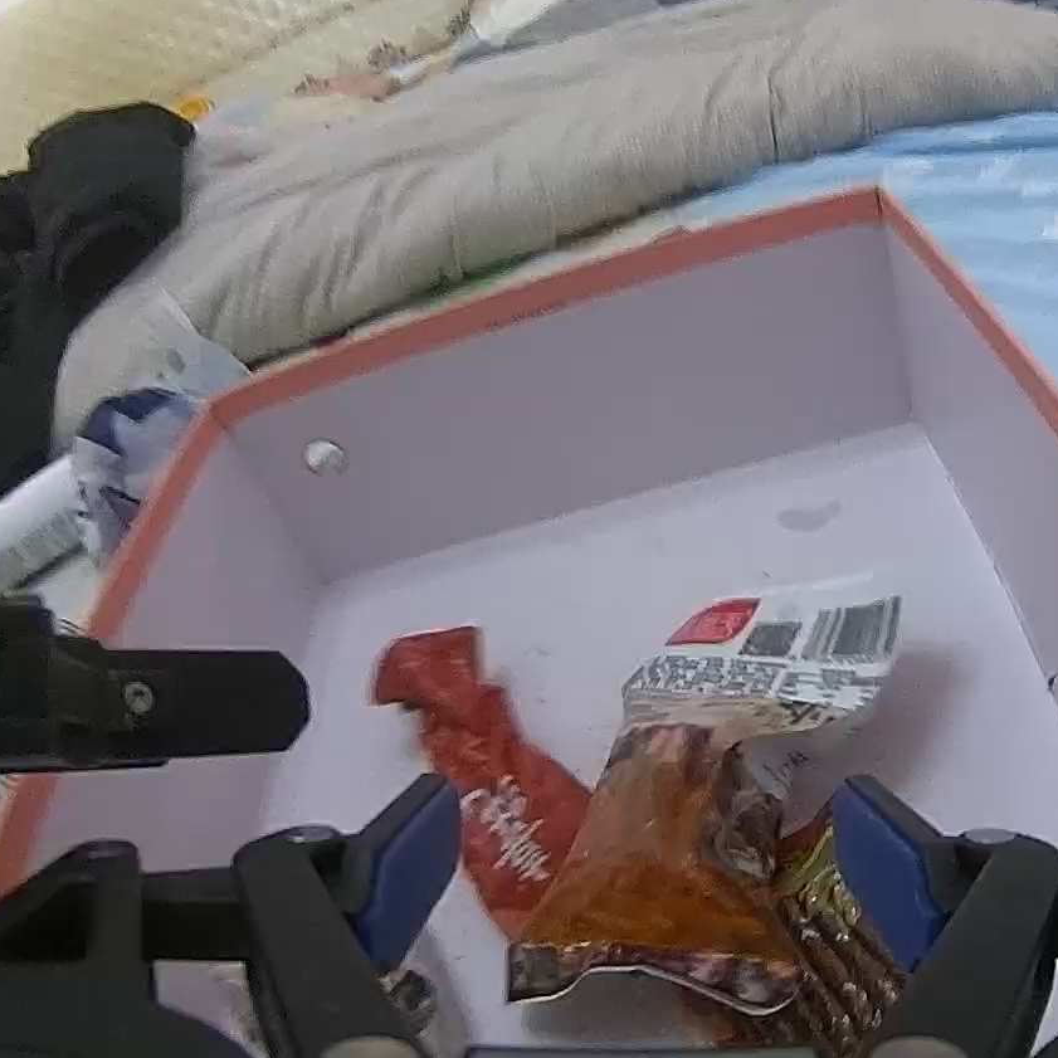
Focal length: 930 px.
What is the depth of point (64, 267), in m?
0.638
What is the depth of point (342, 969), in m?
0.068
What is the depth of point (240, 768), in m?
0.332
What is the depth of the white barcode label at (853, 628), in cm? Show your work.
Actual size ≈ 2.7 cm
Edge pixels: (812, 628), (896, 630)
Size in the image = sqrt((896 - 812)^2 + (630 - 628)^2) = 84 px
Distance from the camera = focal length * actual size / size in the image = 930 * 2.7 / 84 = 29.9 cm
